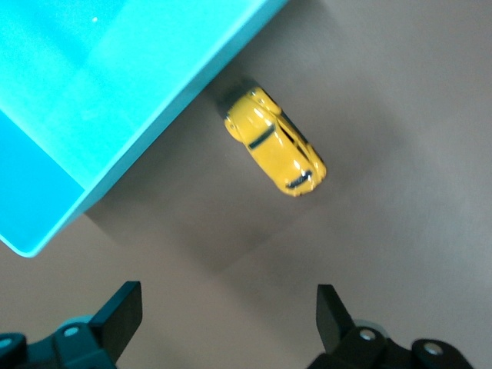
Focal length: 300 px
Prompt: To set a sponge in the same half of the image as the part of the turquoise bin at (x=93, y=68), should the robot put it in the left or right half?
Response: left

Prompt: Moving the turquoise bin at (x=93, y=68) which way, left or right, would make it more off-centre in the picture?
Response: left

